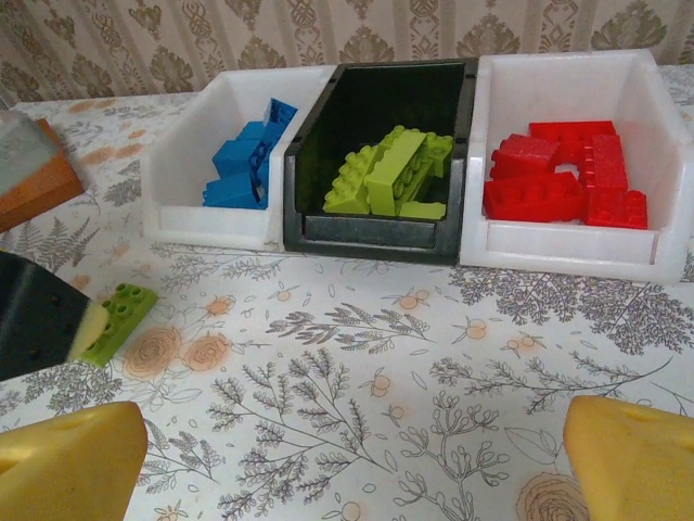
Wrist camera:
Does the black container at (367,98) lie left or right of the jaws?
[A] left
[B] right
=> [B] right
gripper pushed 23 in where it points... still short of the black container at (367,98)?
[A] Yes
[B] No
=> [B] No
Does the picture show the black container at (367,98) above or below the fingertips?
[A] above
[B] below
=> [A] above
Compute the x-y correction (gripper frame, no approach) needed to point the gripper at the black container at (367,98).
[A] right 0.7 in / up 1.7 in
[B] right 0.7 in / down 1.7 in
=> [A] right 0.7 in / up 1.7 in
